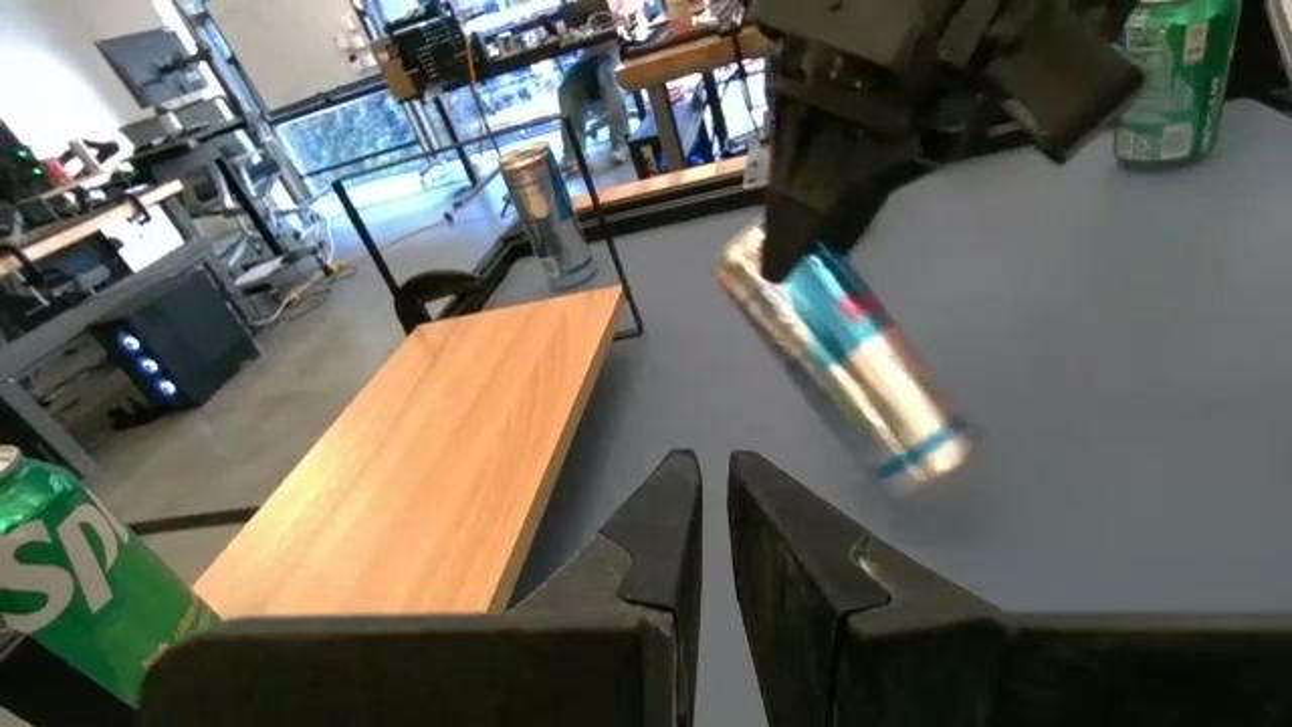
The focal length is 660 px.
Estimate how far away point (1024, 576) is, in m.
0.269
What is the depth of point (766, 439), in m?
0.390
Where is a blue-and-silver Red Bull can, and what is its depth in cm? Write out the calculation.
Position in the image: (818, 314)
Edges: (814, 379), (888, 317)
Apparent size = √((888 - 814)² + (379 - 317)²) = 97 px
True size ≈ 4.0 cm
Depth = focal length · true size / apparent size = 660 · 4.0 / 97 = 27.2 cm
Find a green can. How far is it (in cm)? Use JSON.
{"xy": [95, 596], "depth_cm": 24.9}
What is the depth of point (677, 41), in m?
2.017
